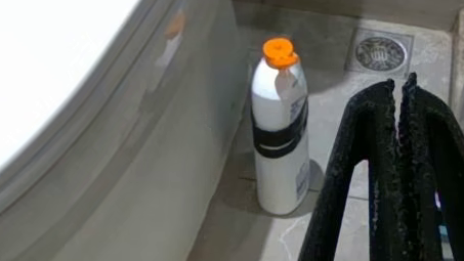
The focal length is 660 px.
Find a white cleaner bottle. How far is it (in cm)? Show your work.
Location: (280, 128)
Edges: (252, 127), (306, 125)
Apparent span = √((306 - 252)² + (127 - 125)²) = 54 px
Actual span ≈ 5.7 cm
Depth = focal length × actual span / apparent span = 660 × 5.7 / 54 = 69.7 cm
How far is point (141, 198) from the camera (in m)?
0.63
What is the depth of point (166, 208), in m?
0.69
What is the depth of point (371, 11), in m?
1.02
